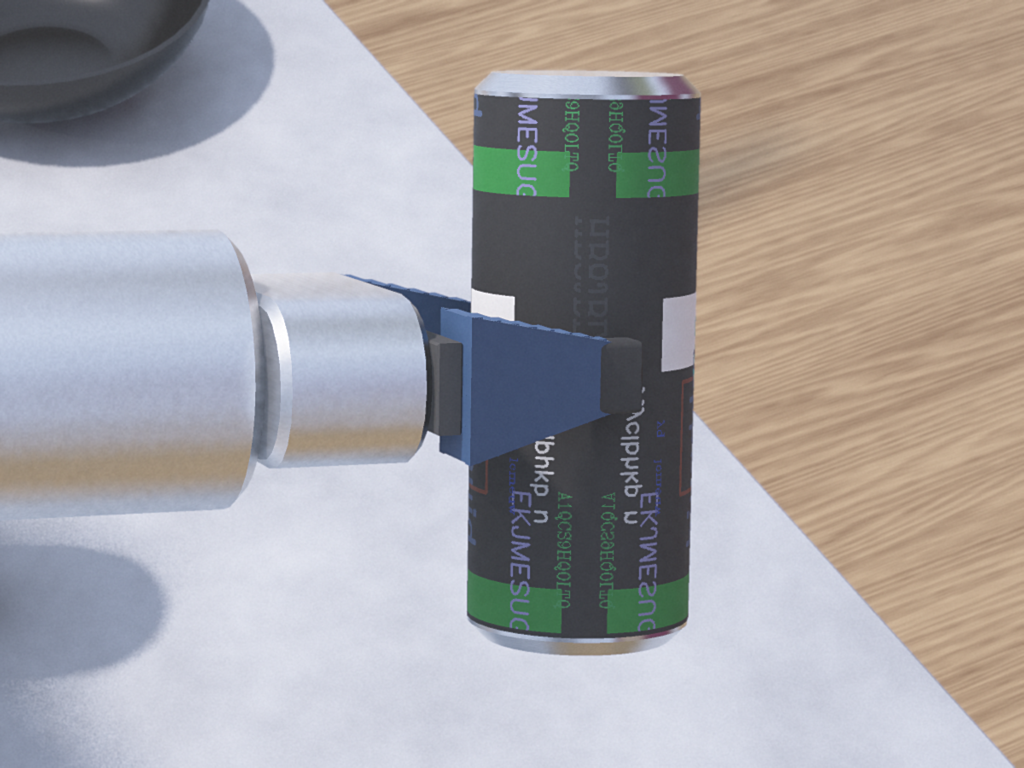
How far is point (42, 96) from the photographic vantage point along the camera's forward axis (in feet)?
4.062

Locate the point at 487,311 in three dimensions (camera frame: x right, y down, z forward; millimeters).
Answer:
(-6, -17, 678)

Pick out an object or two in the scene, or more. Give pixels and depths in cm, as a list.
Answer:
- can [591, 269]: 66.4 cm

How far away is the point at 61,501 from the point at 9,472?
1.7 centimetres

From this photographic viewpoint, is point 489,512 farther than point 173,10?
No

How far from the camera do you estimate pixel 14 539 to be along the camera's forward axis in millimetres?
1087

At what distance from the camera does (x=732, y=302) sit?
2502 millimetres

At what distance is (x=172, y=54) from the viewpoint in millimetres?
1266

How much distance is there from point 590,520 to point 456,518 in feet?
1.410

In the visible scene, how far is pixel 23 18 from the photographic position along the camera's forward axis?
134.7 centimetres

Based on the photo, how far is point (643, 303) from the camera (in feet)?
2.195

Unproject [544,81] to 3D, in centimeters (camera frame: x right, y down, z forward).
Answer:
(0.7, -6.9, 66.4)

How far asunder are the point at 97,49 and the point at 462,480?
1.088 feet

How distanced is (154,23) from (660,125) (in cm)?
70.2

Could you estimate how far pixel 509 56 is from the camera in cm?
278.4

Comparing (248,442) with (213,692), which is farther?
(213,692)

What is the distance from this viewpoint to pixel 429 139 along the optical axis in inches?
50.70

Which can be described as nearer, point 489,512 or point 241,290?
point 241,290
